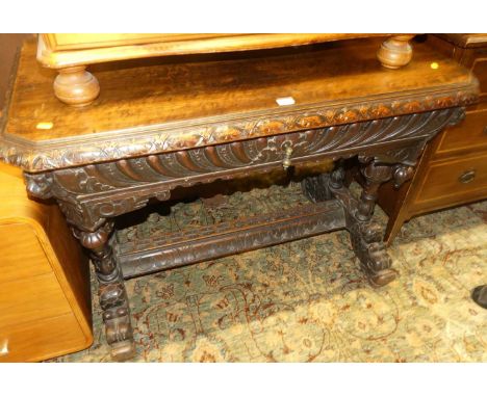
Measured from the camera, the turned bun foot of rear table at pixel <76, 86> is 137.8 centimetres away.
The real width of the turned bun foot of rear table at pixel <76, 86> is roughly 11.0 centimetres.
